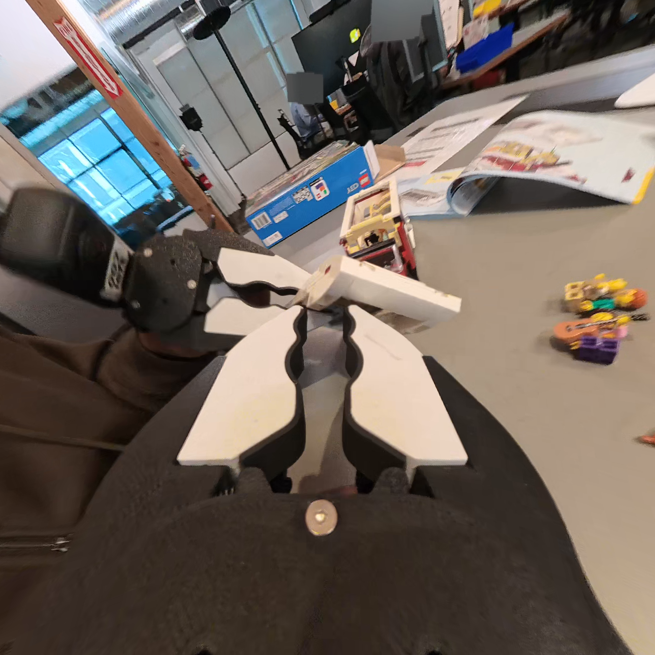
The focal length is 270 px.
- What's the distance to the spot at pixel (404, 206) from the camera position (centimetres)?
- About 41.4 cm from the camera.
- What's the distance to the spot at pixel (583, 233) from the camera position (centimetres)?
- About 23.0 cm from the camera.
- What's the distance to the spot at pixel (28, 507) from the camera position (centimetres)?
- About 19.5 cm from the camera.
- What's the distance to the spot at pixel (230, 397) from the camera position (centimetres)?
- About 7.9 cm from the camera.
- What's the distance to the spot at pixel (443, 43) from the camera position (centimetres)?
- About 154.9 cm from the camera.
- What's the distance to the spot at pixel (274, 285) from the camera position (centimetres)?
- About 20.2 cm from the camera.
